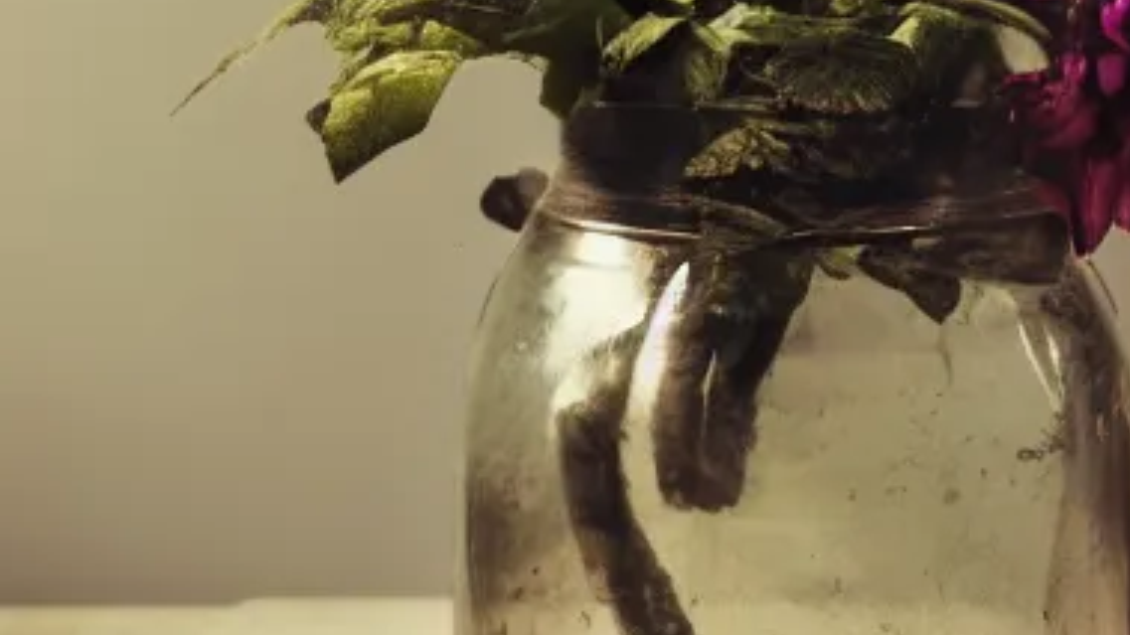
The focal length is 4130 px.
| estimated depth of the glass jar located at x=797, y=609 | 29 inches |
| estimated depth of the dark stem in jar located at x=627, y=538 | 29 inches |
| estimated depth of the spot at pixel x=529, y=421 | 30 inches |
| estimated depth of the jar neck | 28 inches |
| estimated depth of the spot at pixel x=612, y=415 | 29 inches |
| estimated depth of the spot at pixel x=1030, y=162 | 28 inches |
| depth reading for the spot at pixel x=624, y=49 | 28 inches |
